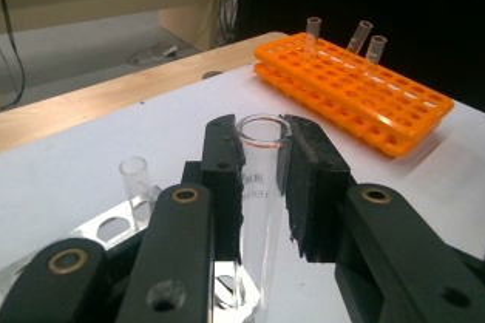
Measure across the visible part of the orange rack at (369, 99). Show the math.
True size ≈ 24.6 cm
Opposite edges: (258, 46), (428, 131)
Size in pixels = √((428 - 258)² + (131 - 46)²) = 190 px
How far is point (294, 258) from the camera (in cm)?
27.6
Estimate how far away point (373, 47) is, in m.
0.372
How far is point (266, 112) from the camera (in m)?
0.438
